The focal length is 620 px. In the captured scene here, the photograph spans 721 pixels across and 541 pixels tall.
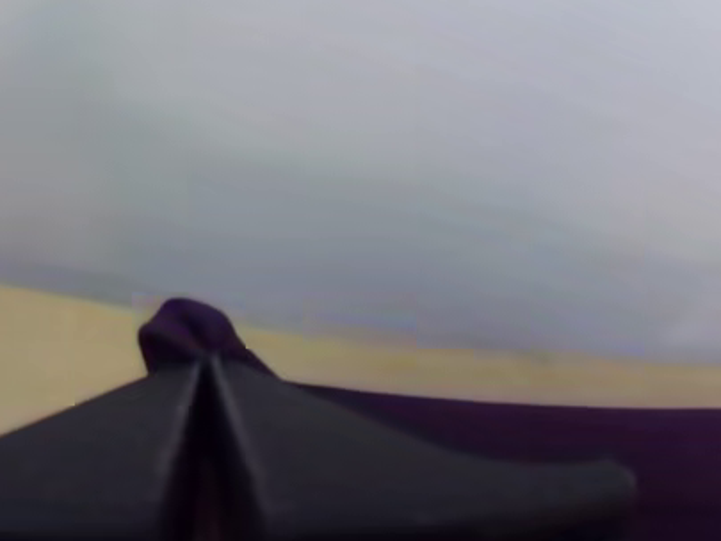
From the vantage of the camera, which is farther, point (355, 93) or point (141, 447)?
point (355, 93)

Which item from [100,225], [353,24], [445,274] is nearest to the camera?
[353,24]

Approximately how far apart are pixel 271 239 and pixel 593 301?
0.389 m

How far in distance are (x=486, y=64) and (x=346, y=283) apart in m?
0.267

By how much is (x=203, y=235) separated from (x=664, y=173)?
1.564 ft

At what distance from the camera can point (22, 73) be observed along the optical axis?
419 mm

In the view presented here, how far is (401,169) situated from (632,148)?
0.237m

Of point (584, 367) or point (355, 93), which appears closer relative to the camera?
point (355, 93)

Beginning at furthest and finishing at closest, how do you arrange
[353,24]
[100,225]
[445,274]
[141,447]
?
[445,274]
[100,225]
[353,24]
[141,447]

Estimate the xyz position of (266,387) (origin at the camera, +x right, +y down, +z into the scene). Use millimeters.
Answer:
(-13, 16, 83)

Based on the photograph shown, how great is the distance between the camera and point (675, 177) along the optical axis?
58.5cm

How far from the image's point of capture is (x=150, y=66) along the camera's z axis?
44.1 cm

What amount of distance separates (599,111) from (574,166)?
0.061 m

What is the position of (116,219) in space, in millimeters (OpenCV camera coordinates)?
(-229, -47, 547)

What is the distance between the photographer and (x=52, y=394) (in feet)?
1.499

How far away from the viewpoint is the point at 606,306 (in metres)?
0.706

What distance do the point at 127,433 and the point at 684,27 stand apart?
1.856 feet

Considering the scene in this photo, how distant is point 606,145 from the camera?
0.551 meters

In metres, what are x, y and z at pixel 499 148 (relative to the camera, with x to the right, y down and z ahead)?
(0.129, -0.106, 0.542)

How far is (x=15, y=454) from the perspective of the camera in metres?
0.049

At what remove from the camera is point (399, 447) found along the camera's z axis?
6.3cm

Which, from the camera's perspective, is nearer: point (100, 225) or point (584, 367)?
point (100, 225)

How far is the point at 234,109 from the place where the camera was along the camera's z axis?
48.3 centimetres
